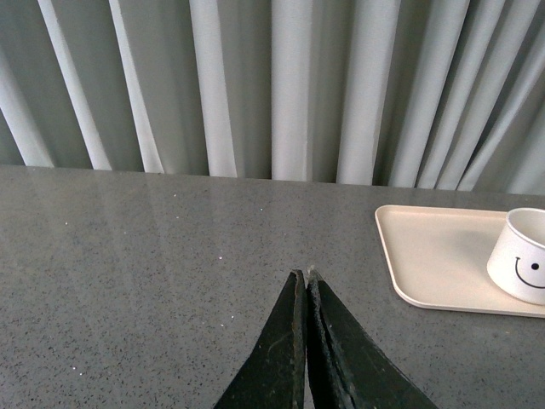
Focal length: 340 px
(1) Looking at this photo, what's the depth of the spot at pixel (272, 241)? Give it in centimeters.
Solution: 50.7 centimeters
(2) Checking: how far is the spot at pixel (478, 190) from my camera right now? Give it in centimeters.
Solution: 66.5 centimeters
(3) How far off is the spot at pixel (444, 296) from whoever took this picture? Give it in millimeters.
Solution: 413 millimeters
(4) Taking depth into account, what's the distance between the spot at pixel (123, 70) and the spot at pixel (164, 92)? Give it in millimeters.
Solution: 88 millimeters
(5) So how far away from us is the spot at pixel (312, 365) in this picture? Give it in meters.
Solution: 0.086 meters
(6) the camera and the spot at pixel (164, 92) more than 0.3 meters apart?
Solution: Yes
